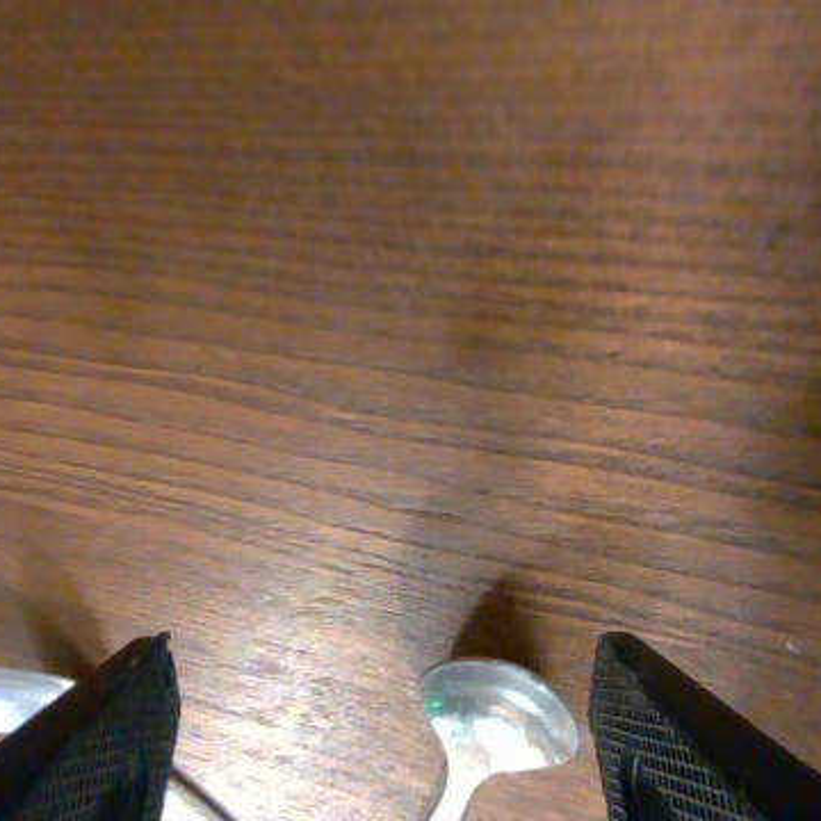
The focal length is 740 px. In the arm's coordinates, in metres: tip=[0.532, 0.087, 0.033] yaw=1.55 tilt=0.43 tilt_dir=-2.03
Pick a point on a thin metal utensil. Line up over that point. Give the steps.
Thin metal utensil: at (502, 719)
Where the gripper would land: (461, 560)
Offset right in the picture ≈ 0.011 m
Offset up in the picture ≈ -0.025 m
Picture right, in the arm's axes = (cos(yaw), sin(yaw)) = (cos(1.55), sin(1.55)) = (0.021, 1.000)
Picture up, in the arm's axes = (-sin(yaw), cos(yaw)) = (-1.000, 0.021)
Move = offset right * picture right + offset up * picture up = 0.011 * (0.021, 1.000) + (-0.025) * (-1.000, 0.021) = (0.025, 0.010) m
Target = tip + move = (0.532, 0.087) + (0.025, 0.010) = (0.557, 0.097) m
Distance to move = sqrt(0.025^2 + 0.010^2) = 0.027 m
Already lined up (within 0.02 m)? 0.027 >= 0.02, so no
